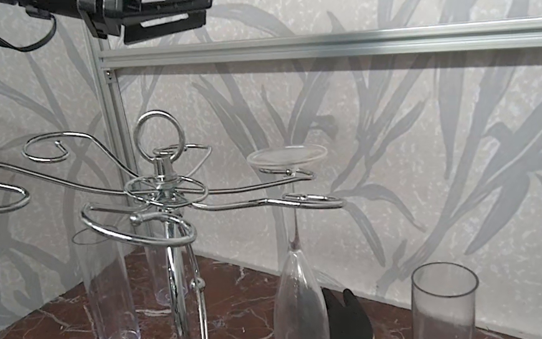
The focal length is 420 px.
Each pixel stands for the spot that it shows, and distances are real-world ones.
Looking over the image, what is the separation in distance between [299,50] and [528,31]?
0.293 metres

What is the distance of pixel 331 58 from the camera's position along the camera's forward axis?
67.1 centimetres

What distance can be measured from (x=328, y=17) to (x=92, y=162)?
0.582 m

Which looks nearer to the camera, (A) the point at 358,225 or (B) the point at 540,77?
(B) the point at 540,77

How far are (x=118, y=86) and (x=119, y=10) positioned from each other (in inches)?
25.34

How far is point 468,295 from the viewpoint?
28.2 cm

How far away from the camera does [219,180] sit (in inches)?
34.15

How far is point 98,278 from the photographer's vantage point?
1.430 feet

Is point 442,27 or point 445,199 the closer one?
point 442,27

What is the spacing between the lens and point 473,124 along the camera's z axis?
0.586 m

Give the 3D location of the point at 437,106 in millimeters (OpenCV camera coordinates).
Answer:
(233, -79, 606)

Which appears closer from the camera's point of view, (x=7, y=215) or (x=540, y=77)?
(x=540, y=77)

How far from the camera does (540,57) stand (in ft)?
1.733

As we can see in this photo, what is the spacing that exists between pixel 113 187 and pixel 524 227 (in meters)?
0.823

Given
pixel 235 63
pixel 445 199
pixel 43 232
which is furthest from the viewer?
pixel 43 232

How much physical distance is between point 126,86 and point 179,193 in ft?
2.289

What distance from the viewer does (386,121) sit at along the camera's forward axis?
65.0cm

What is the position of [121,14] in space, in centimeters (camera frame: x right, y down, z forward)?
(-11.5, -10.9, 34.1)

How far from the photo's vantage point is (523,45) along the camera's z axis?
49.6 centimetres

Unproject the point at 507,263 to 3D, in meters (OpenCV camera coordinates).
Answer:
(0.348, 0.133, 0.605)

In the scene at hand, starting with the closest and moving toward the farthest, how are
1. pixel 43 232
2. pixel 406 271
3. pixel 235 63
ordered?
pixel 406 271 → pixel 235 63 → pixel 43 232

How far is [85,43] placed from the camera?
0.908 meters

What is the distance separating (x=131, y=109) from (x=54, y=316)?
43.0 cm
